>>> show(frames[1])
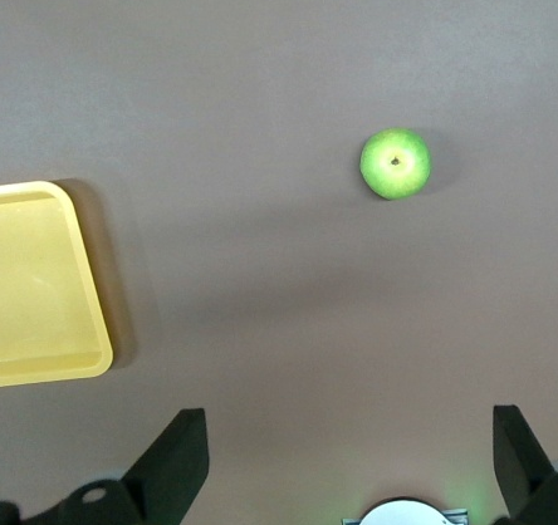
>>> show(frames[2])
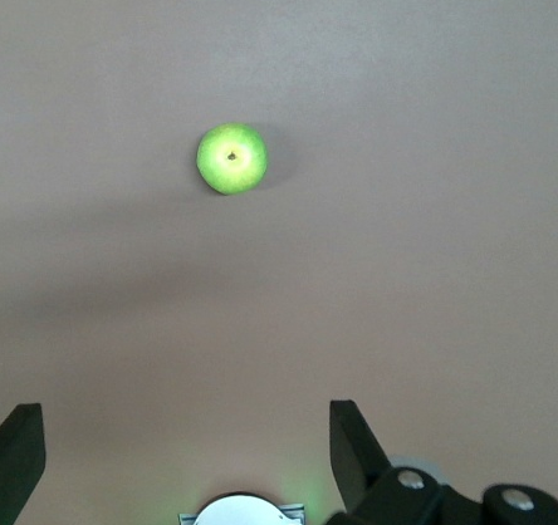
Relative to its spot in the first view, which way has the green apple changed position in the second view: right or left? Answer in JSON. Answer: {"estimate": "left"}
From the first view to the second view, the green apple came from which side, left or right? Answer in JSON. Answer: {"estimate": "right"}
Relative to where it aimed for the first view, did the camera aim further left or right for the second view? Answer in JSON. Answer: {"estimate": "right"}
